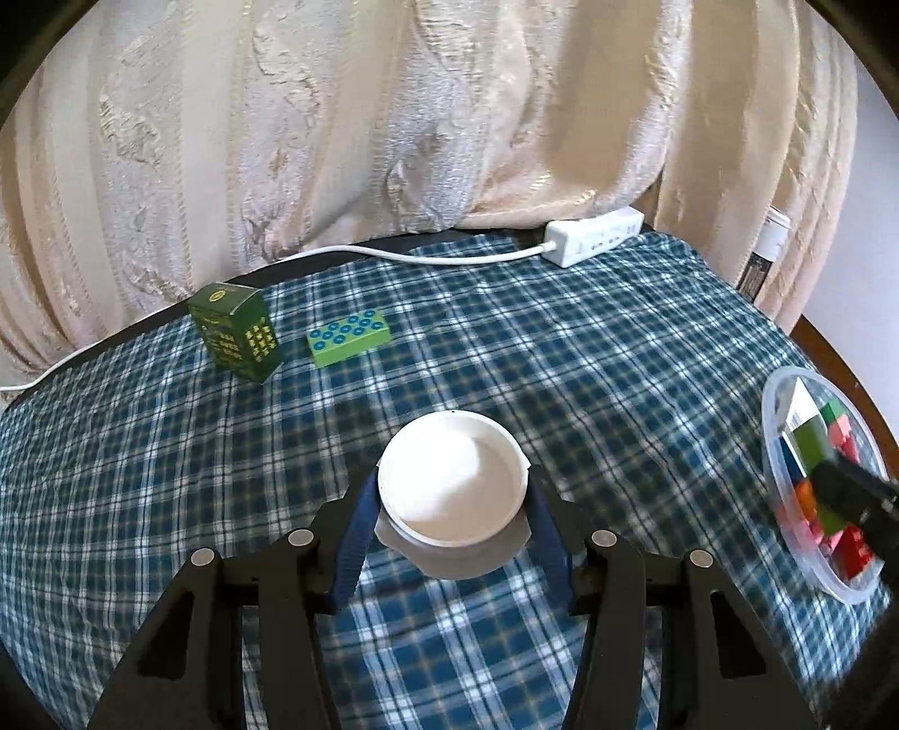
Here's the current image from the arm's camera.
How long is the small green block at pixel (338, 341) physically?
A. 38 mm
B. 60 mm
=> B
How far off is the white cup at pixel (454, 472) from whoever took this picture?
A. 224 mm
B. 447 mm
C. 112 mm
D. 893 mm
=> C
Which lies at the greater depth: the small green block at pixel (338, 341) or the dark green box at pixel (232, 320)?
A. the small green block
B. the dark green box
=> A
